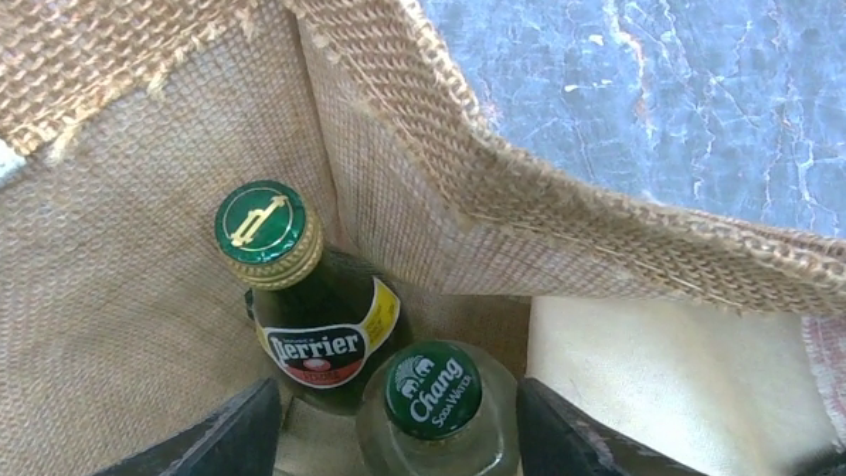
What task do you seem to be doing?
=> I seem to be putting drinks into a bag or taking them out of it.
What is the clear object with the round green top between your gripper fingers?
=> A bottle of soda water
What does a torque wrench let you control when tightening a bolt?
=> How tightly it is turned
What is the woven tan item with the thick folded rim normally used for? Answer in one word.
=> Carrying
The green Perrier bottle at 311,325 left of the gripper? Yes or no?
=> yes
